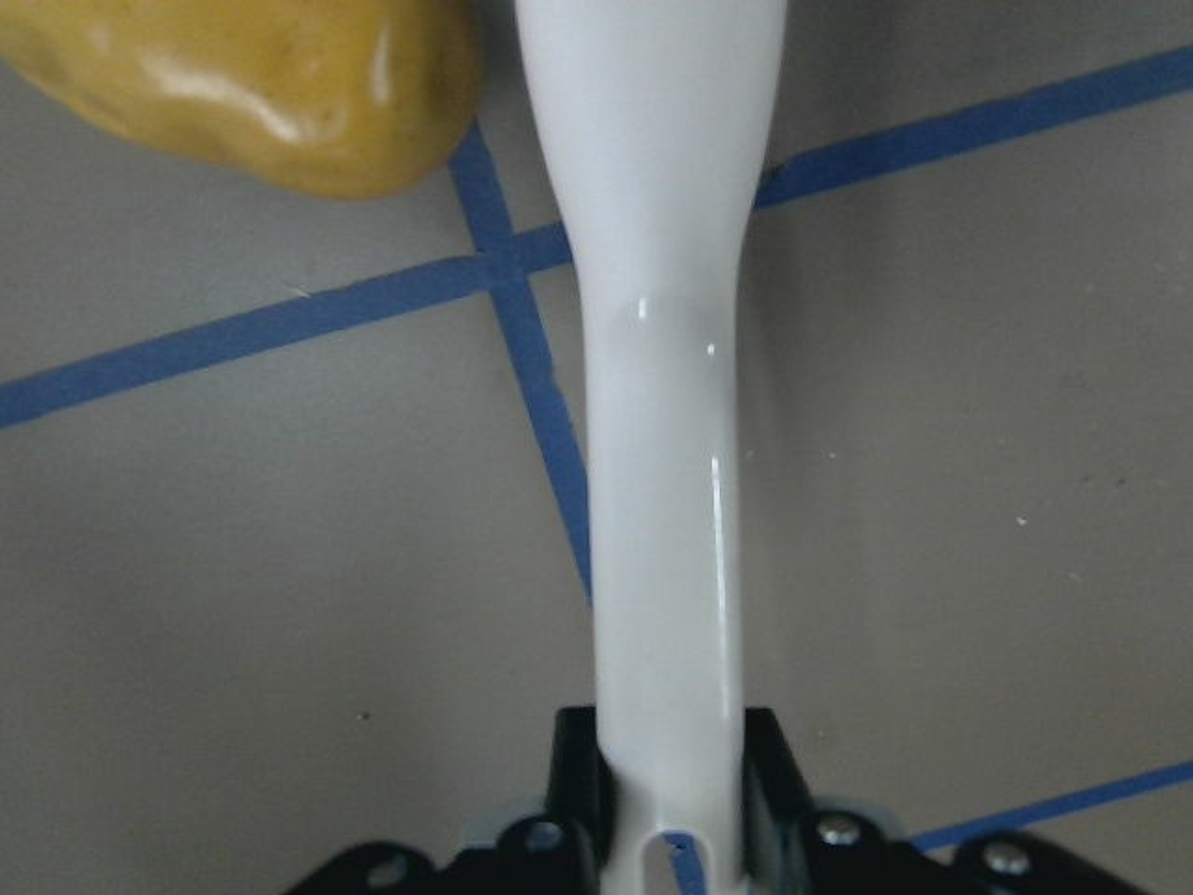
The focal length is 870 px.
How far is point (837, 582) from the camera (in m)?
0.252
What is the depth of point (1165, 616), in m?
0.270
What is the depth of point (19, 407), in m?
0.206
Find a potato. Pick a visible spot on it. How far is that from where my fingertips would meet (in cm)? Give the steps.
Where the fingertips would meet: pixel (664, 762), depth ≈ 16.0 cm
Potato: pixel (263, 84), depth ≈ 13.7 cm
Forward = object depth - fingertip depth = 13.7 - 16.0 = -2.3 cm
Right of the fingertips ≈ -6.5 cm
Down from the fingertips ≈ -11.6 cm
Straight-line distance = √(forward² + right² + down²) = √((-2.3)² + (-6.5)² + (-11.6)²) = 13.5 cm
